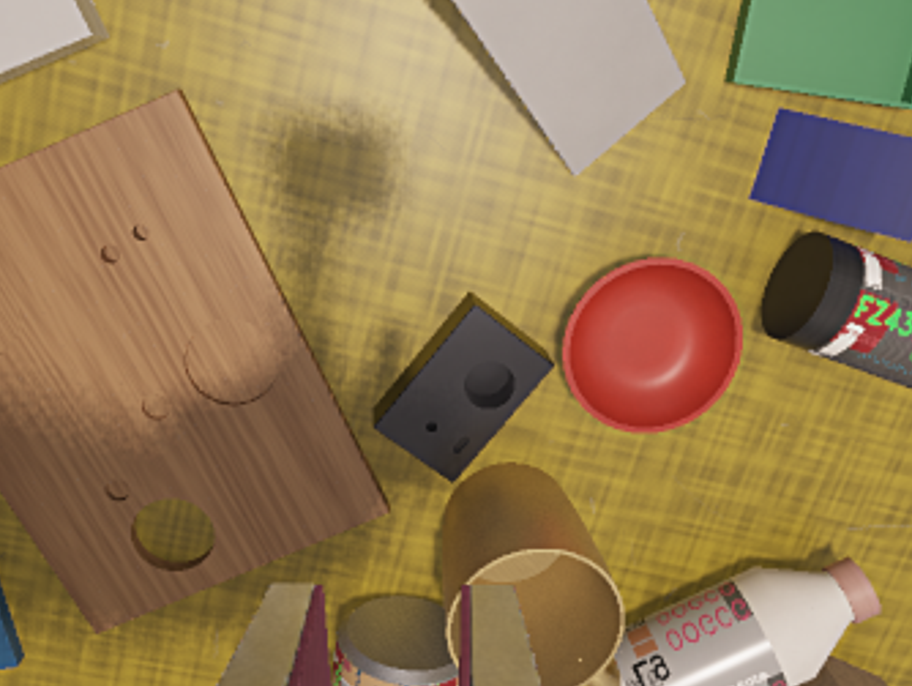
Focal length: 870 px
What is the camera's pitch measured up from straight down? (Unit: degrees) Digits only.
18
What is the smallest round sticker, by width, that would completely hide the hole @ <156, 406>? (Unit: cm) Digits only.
1.3
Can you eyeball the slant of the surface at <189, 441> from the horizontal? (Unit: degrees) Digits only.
0
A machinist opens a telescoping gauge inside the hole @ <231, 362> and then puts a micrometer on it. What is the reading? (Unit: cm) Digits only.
4.1
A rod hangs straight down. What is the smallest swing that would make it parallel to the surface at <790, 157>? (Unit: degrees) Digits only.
59
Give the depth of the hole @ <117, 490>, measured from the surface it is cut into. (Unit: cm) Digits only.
0.4
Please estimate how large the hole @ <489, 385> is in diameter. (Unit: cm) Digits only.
2.3
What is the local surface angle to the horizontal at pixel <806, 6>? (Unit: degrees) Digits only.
0
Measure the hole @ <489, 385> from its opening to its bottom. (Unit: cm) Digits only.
1.8
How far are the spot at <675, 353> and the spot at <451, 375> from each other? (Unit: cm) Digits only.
11.0
